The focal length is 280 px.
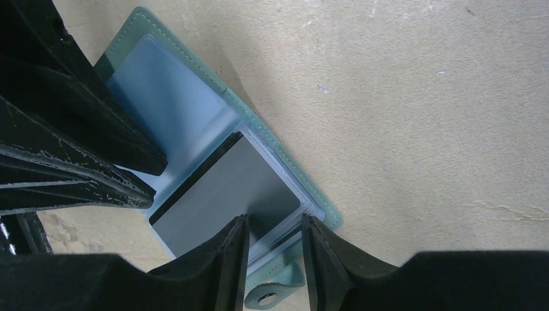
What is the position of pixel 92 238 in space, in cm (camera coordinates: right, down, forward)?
(-14.1, 6.1, 21.0)

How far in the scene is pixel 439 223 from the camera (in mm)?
151

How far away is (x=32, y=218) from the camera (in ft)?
0.731

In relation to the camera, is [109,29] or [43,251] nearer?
[109,29]

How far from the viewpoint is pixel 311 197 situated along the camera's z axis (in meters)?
0.158

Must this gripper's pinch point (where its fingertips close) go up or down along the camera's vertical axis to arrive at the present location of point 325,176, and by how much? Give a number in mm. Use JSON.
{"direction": "up", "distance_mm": 26}

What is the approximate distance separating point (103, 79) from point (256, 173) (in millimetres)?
95

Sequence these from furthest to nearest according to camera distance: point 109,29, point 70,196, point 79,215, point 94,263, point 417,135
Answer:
1. point 79,215
2. point 109,29
3. point 417,135
4. point 70,196
5. point 94,263

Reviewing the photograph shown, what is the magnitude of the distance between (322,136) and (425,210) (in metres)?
0.069

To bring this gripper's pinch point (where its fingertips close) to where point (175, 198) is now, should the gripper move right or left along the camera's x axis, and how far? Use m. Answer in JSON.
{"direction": "left", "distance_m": 0.061}

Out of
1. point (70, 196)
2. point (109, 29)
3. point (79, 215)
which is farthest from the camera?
point (79, 215)

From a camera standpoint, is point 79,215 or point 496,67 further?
point 79,215

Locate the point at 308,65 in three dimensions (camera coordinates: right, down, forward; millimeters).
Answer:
(16, -51, 154)

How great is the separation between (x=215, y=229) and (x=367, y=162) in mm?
94

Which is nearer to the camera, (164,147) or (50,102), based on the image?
(50,102)

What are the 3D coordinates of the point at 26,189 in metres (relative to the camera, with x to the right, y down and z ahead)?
(-0.108, 0.013, 0.118)

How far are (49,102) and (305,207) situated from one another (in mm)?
133

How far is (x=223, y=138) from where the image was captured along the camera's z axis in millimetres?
158

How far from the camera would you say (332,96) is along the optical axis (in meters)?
0.153

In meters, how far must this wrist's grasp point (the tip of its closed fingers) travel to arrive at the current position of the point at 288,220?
0.010

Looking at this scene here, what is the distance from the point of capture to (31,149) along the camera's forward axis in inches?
3.73

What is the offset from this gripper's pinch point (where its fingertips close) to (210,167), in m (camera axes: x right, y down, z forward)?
(-0.037, -0.031, 0.015)

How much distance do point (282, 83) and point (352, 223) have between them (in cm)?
8.9

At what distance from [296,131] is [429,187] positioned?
0.078 metres

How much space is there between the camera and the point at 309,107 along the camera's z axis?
15.7cm

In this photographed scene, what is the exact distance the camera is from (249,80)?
16.3 centimetres

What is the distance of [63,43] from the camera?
0.371ft
